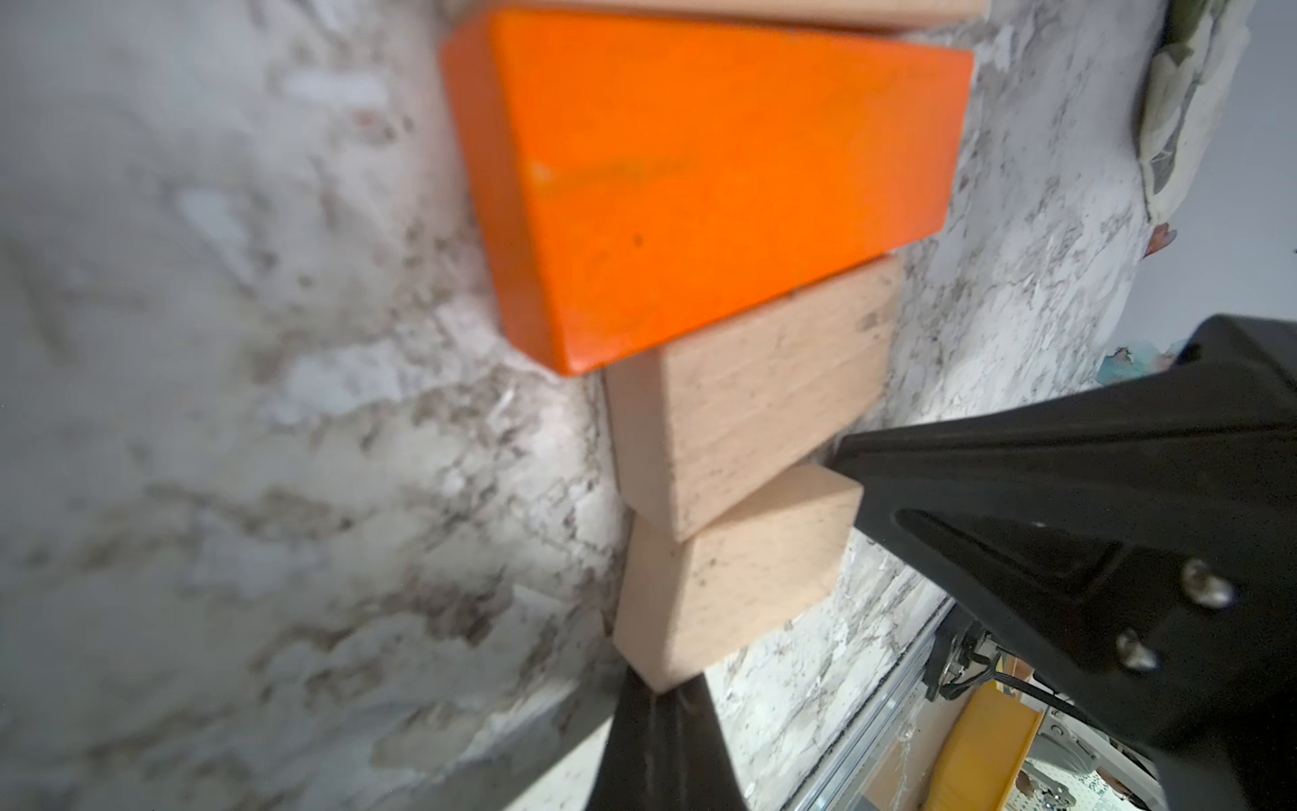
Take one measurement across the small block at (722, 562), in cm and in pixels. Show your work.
Physical size ~ 5.5 cm
Endpoints: (615, 624), (859, 484)
Size in pixels = sqrt((859 - 615)**2 + (624 - 484)**2) = 281 px
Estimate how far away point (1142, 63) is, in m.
0.208
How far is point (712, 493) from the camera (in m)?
0.067
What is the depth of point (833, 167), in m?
0.063
